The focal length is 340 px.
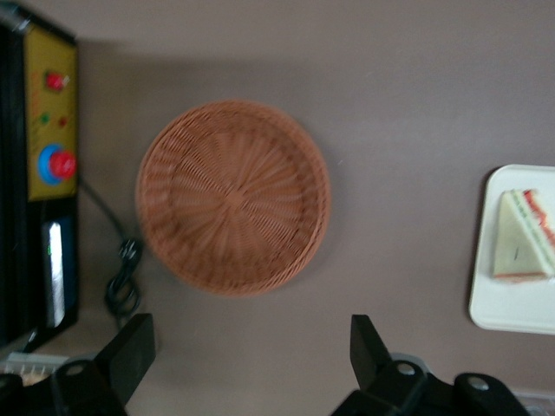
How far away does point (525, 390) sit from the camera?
0.56m

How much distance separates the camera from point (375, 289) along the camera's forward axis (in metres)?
0.56

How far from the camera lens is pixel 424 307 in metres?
0.56

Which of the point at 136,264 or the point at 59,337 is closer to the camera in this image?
the point at 136,264

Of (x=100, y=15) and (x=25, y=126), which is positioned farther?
(x=100, y=15)

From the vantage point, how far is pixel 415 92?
51.3 cm

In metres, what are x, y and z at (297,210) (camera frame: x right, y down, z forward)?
(0.027, -0.004, 0.541)

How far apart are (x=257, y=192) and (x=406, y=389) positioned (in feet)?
1.51

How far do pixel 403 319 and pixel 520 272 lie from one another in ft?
0.64

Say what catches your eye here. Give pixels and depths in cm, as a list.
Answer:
- sandwich (524,238): 52.4 cm
- round reddish-brown wicker basket (231,198): 54.7 cm
- cream tray (512,308): 54.3 cm

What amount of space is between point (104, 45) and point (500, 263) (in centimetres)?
72.7

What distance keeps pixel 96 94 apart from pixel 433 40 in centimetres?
53.8

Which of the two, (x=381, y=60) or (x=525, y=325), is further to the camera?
(x=525, y=325)

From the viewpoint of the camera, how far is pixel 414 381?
99 mm

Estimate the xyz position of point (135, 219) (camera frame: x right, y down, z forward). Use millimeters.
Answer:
(-247, 12, 574)

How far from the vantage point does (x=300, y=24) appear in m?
0.51

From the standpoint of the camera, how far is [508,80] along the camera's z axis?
0.50 metres

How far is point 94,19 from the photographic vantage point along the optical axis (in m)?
0.54
